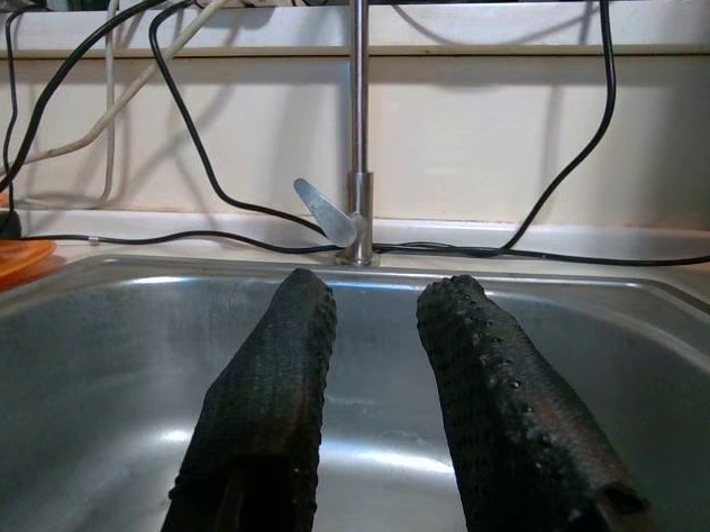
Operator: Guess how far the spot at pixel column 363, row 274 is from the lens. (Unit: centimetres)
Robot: 40.2
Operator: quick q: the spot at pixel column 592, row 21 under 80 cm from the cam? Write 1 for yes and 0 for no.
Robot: 1
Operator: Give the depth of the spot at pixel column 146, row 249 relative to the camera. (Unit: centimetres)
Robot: 48.1
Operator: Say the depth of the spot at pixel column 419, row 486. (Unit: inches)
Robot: 15.4
